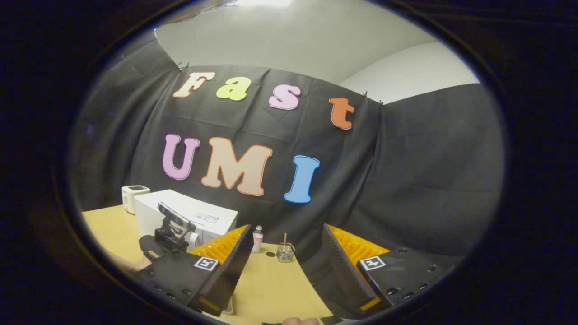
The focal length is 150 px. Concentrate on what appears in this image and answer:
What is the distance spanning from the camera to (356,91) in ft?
4.37

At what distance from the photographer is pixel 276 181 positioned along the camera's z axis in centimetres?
80.0

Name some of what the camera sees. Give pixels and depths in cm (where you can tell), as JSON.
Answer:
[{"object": "microwave", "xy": [189, 214], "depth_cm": 43.3}, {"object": "jar", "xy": [286, 252], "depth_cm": 62.2}, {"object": "small white bottle", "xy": [258, 239], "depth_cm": 64.8}, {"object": "small white appliance", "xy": [131, 193]}, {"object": "table", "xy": [276, 285]}]

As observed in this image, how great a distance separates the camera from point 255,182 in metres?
0.78

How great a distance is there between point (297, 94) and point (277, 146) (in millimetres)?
417

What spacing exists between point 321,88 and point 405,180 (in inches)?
32.90

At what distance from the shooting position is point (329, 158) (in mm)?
849

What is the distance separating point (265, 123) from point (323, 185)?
21.64 inches

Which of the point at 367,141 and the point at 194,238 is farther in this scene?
the point at 367,141

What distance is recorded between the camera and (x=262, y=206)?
78.5 centimetres

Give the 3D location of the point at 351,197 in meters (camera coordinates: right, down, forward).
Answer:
(0.405, 0.242, 0.862)

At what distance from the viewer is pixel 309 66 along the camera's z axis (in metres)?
1.50

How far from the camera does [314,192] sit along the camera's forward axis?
84.6 centimetres

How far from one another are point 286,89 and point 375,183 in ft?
2.89

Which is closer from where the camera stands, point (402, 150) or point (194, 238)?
point (194, 238)

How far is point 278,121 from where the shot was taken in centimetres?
80.7

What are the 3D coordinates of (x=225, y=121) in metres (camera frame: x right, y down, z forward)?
(-0.383, -0.296, 0.759)

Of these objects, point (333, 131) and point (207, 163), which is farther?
point (333, 131)
